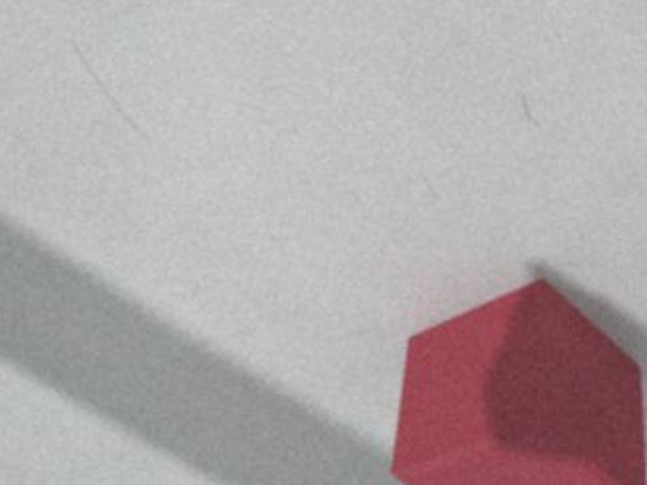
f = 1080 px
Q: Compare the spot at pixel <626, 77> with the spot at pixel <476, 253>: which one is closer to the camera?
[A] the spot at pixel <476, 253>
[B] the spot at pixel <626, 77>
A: [B] the spot at pixel <626, 77>
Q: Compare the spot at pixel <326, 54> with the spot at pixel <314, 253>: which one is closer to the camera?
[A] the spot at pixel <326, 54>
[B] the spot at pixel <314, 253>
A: [A] the spot at pixel <326, 54>
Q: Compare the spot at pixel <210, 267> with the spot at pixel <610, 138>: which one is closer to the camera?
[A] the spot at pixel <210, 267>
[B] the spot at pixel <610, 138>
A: [B] the spot at pixel <610, 138>
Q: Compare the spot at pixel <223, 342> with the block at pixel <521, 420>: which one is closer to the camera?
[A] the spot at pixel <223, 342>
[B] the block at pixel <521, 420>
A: [B] the block at pixel <521, 420>
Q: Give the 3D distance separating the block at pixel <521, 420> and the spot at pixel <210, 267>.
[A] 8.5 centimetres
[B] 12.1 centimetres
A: [A] 8.5 centimetres
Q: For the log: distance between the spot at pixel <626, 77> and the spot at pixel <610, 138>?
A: 1.6 centimetres
